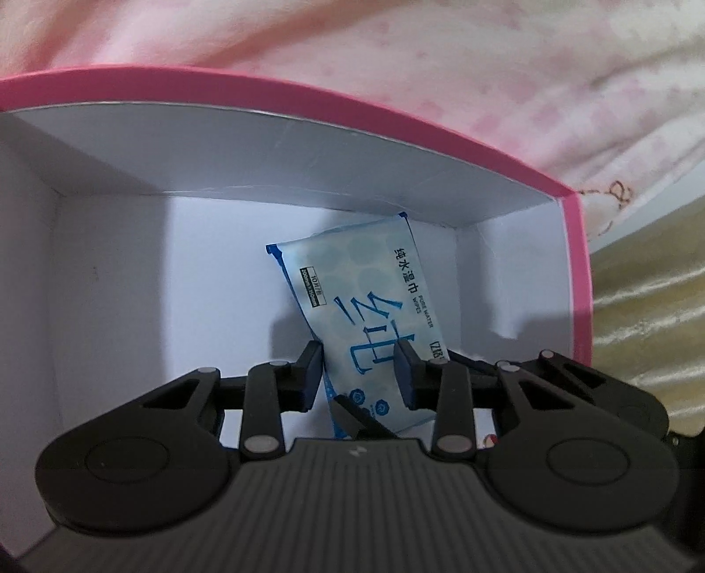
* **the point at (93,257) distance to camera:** 13.0 centimetres
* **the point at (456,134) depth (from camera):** 10.9 centimetres
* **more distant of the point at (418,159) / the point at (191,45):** the point at (418,159)
